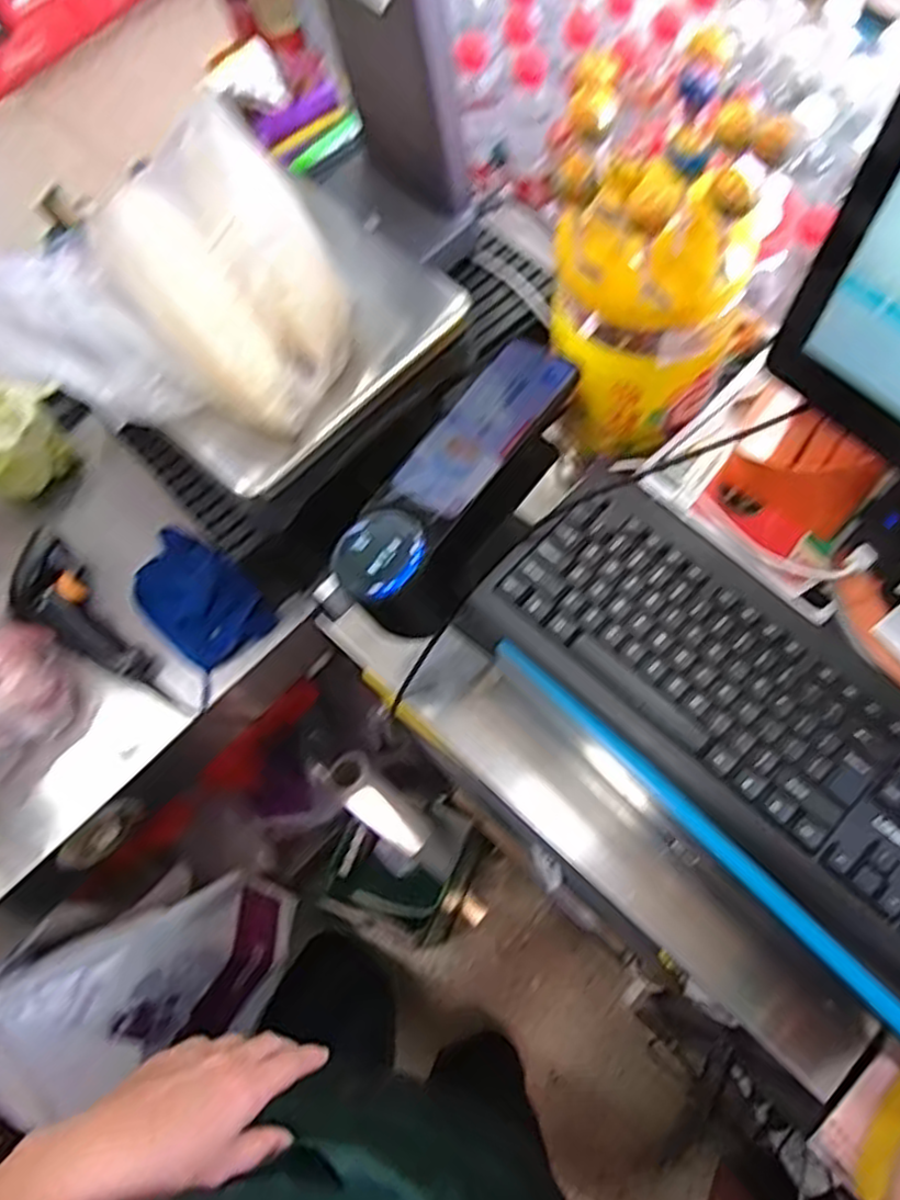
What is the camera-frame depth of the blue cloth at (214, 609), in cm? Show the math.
Edge pixels: (161, 529), (264, 637)
True span across the view ≈ 14.0 cm
Apparent span = √((264 − 161)² + (637 − 529)²) = 149 px
Focal length ≈ 780 px
Distance from the camera = focal length × true span ÷ apparent span = 780 × 14.0 ÷ 149 = 73.3 cm
